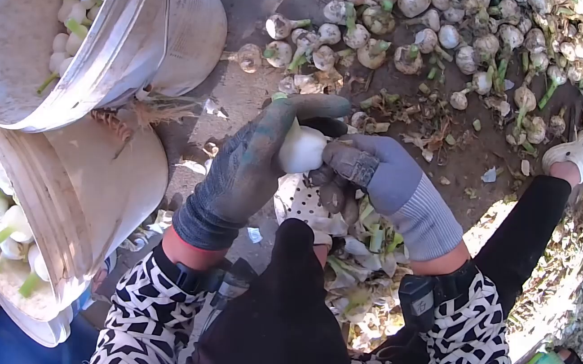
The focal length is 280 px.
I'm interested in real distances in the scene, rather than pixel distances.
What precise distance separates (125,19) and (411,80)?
0.50 metres

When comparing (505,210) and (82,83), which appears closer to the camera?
(82,83)

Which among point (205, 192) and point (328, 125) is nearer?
point (205, 192)

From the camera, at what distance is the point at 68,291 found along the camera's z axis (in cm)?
24.1

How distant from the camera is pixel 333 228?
0.51 m

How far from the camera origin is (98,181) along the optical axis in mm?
304

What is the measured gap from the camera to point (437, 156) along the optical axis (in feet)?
1.75

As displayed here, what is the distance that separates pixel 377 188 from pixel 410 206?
35 mm

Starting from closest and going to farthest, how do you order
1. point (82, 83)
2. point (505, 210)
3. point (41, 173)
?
point (82, 83) → point (41, 173) → point (505, 210)

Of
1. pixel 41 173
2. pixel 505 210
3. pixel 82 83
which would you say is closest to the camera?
pixel 82 83

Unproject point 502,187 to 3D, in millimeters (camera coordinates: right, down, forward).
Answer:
(539, 27, 557)

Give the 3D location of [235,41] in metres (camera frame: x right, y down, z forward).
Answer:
(-0.105, -0.268, 0.472)

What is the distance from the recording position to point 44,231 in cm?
20.0

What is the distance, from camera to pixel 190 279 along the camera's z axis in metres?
0.26

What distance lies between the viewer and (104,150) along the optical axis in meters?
0.34

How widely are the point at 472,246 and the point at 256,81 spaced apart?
66.7cm

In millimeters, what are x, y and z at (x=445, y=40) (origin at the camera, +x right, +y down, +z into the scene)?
(310, -268, 432)

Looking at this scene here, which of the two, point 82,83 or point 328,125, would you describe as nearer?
point 82,83

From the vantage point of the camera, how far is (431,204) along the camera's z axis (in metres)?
0.23

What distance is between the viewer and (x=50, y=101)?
15.3 cm

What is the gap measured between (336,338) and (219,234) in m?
0.15

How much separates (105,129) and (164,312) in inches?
11.63

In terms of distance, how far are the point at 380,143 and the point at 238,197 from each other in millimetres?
136
